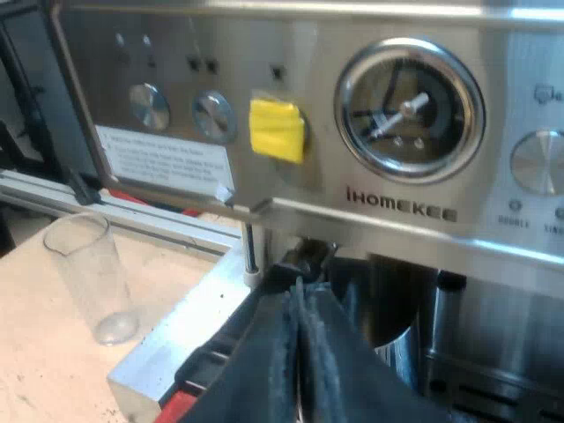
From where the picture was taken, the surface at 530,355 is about 13.4 inches away.
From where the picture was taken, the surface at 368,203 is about 7.7 inches away.
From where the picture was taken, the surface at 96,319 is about 18.3 inches away.
